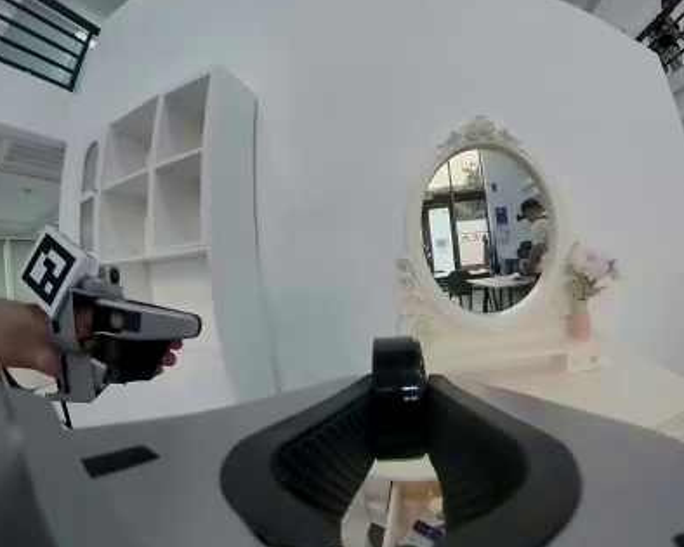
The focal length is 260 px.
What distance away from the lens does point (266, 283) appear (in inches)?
39.99

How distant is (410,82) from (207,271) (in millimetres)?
1083

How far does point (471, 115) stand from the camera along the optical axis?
0.718 metres

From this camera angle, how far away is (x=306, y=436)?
2.77 inches

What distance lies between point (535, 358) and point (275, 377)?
0.933 m

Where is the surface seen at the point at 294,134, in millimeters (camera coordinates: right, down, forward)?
(-196, -512, 930)

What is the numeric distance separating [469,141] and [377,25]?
63.9cm

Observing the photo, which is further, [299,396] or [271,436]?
[299,396]

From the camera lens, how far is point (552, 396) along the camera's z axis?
20.64 inches

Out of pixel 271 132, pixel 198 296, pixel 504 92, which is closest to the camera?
pixel 504 92

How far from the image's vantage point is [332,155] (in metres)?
0.890

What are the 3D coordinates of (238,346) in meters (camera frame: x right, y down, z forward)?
(-0.346, 0.240, 0.874)

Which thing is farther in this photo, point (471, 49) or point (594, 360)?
point (471, 49)

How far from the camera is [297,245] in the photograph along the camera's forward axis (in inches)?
37.89

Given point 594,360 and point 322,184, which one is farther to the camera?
point 322,184

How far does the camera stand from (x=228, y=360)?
820mm

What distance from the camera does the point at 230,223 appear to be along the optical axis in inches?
34.37

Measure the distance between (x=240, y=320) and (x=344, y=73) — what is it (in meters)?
0.956

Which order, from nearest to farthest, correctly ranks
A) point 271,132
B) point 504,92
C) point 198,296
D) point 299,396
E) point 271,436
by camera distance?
point 271,436 → point 299,396 → point 504,92 → point 271,132 → point 198,296

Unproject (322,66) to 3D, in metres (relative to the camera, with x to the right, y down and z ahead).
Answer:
(-0.116, -0.793, 0.872)

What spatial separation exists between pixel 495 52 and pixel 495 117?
0.287 metres

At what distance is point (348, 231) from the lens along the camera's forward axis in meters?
0.899

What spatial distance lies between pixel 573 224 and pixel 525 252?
191mm
